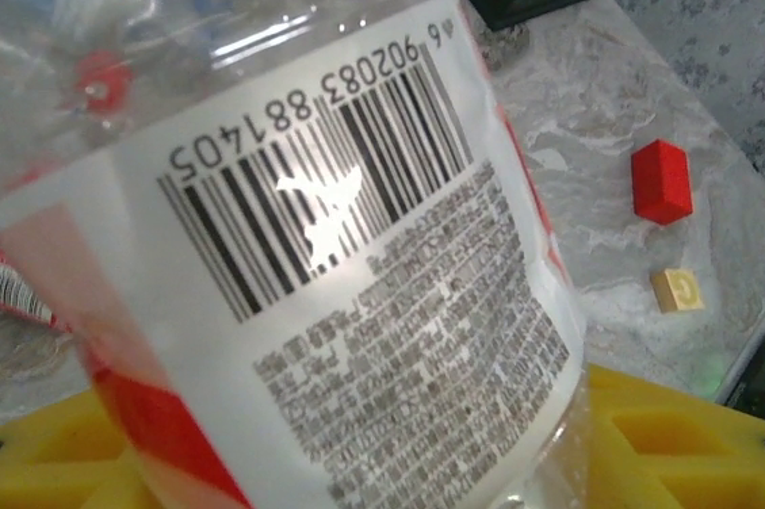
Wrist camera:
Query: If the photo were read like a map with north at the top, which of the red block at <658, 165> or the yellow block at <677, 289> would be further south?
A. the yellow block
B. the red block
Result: A
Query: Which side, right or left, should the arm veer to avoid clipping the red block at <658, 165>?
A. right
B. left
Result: B
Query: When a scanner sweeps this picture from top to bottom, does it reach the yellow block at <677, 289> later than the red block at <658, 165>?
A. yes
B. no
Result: A
